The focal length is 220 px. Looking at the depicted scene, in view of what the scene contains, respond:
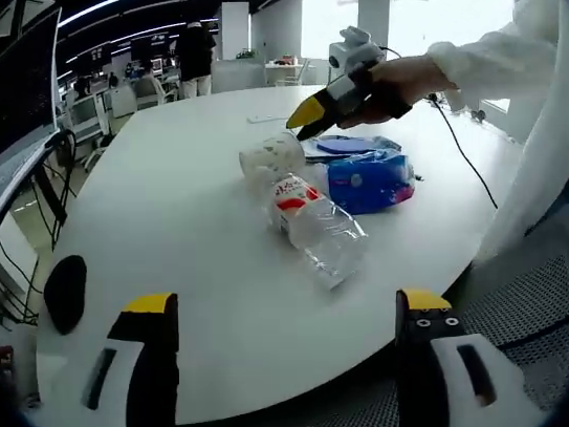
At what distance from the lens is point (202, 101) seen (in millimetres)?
855

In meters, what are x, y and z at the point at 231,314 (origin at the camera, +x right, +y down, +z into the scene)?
(-0.048, 0.091, 0.181)

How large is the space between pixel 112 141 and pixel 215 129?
38.6 cm

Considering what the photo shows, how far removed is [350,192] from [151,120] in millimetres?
780

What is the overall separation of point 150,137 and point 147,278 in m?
0.491

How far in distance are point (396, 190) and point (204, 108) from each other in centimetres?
74.6

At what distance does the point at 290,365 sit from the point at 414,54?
10.105 feet

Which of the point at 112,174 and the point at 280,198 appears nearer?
the point at 280,198

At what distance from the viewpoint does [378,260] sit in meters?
0.226

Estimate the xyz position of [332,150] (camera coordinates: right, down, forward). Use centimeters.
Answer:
(9.2, -11.8, 40.1)

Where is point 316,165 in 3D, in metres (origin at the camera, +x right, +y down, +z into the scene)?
(0.048, -0.071, 0.322)

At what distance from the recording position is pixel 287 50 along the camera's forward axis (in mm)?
4030

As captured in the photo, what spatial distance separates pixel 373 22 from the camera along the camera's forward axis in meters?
1.982

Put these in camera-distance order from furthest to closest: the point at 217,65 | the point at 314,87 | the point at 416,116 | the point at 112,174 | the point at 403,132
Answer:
the point at 217,65, the point at 314,87, the point at 416,116, the point at 403,132, the point at 112,174

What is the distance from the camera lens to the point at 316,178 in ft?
1.145

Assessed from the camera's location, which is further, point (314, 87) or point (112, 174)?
point (314, 87)

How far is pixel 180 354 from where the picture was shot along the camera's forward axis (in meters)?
0.146

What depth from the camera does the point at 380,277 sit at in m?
0.209

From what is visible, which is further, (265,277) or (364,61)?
(364,61)

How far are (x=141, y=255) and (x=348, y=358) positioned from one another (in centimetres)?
24.4

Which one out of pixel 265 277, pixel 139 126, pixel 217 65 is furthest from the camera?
pixel 217 65

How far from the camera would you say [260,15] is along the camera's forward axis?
4.269 m

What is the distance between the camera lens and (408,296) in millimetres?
94
